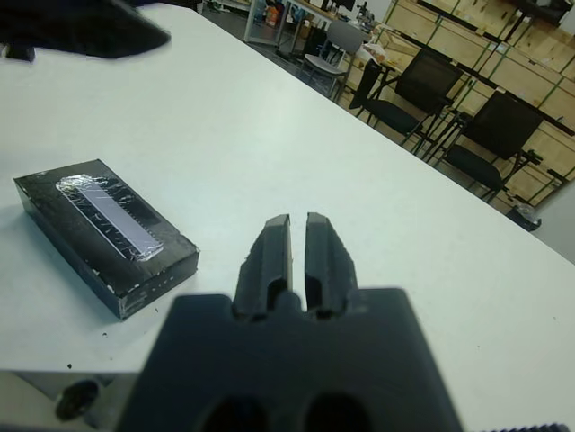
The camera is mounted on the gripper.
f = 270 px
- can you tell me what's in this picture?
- a robot gripper is pointed across a white table with a black box with tape on it, and there are some chairs in the background.
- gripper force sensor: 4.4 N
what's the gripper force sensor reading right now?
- the gripper force sensor reads 4.4 N.
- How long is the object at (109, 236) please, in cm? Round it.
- About 12 centimetres.
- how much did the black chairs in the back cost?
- i can't tell what the chairs cost from a photo.
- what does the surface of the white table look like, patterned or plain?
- mostly plain, with a few dark specks
